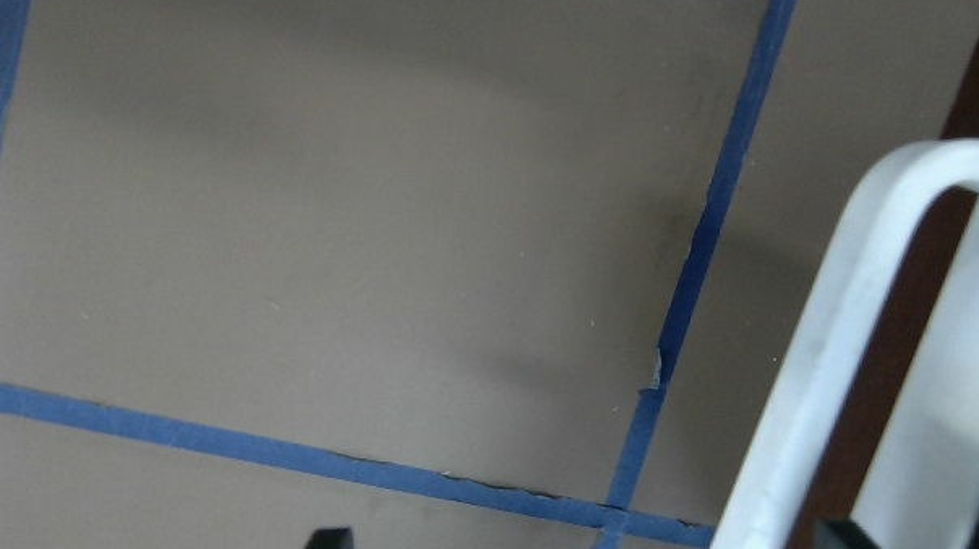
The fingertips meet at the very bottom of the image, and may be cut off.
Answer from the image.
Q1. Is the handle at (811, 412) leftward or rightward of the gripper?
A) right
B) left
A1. A

